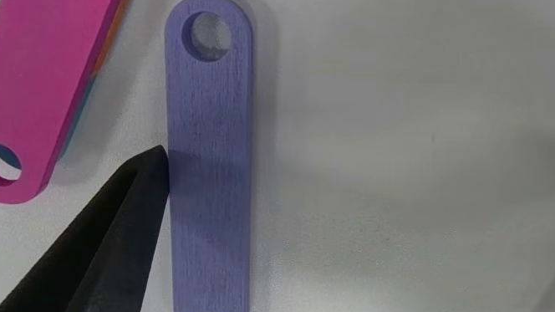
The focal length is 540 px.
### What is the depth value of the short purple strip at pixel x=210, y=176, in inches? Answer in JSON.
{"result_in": 5.0}

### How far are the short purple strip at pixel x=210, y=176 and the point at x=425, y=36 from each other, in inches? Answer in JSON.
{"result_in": 2.3}

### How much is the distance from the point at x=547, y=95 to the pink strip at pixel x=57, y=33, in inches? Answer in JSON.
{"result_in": 4.2}

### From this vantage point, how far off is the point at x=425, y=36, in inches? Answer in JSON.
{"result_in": 4.6}

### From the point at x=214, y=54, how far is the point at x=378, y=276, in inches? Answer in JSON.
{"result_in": 2.6}

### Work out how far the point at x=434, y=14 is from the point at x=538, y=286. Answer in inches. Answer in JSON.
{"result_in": 2.9}

